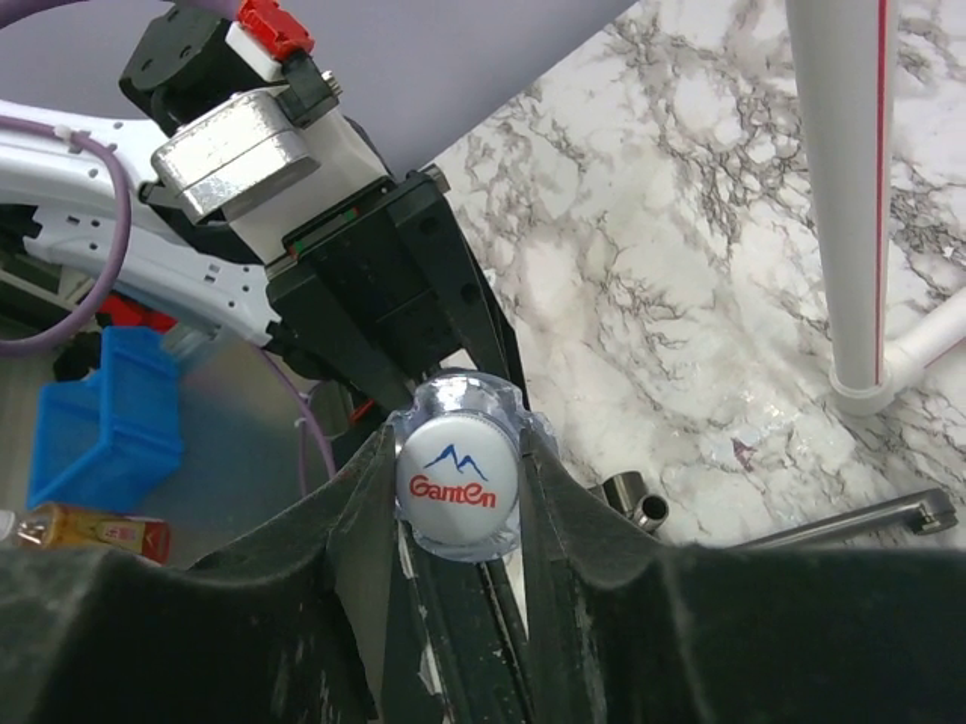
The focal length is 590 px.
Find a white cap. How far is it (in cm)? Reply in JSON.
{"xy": [458, 468], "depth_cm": 13.7}
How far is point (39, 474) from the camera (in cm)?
75.1
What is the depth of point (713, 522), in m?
0.42
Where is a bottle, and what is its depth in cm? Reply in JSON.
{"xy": [458, 436], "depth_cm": 13.7}
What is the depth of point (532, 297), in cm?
58.8
